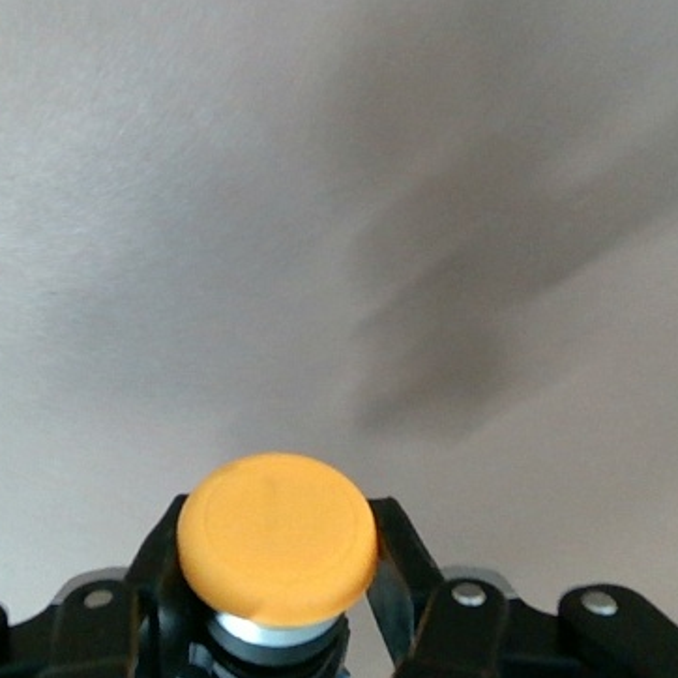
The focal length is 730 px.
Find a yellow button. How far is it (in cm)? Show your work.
Position in the image: (276, 532)
Edge pixels: (178, 540), (375, 540)
Apparent size = 375 - 178 = 197 px
Physical size: about 3.7 cm
Depth = focal length * physical size / apparent size = 730 * 3.7 / 197 = 13.7 cm
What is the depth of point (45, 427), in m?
0.250
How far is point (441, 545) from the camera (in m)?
0.260
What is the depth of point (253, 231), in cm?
20.3
